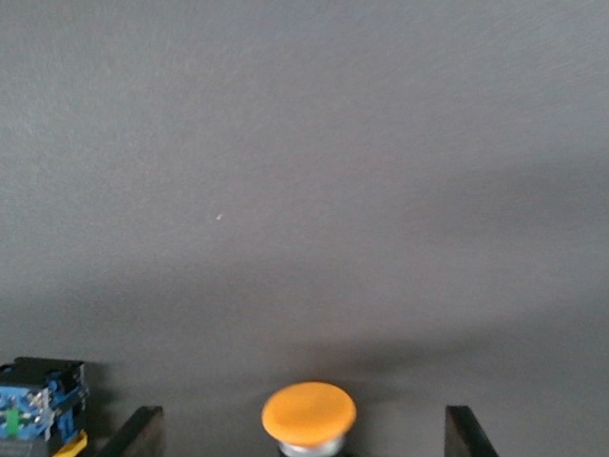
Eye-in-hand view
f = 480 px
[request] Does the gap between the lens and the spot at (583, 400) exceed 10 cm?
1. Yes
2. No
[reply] 1.
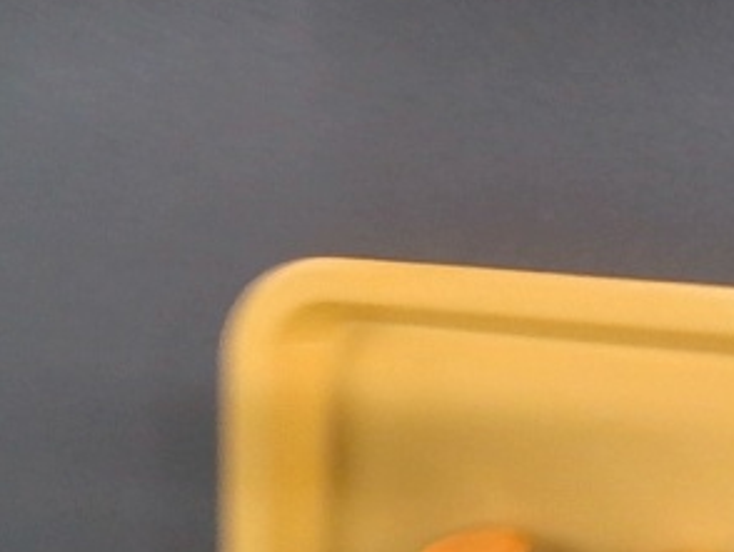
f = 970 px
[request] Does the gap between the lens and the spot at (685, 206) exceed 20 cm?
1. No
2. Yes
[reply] 2.
